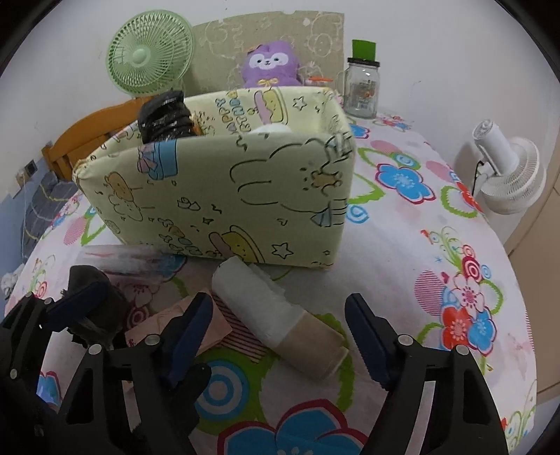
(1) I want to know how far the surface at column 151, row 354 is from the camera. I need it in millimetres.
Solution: 61 mm
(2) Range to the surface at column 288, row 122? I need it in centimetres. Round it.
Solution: 20 cm
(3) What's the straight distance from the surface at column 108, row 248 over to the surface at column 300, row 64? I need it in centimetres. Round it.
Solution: 59 cm
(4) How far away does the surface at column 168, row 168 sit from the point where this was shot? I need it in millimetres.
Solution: 96 mm
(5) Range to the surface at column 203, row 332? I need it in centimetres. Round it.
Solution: 10 cm
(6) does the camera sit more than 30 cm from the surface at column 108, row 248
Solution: Nope
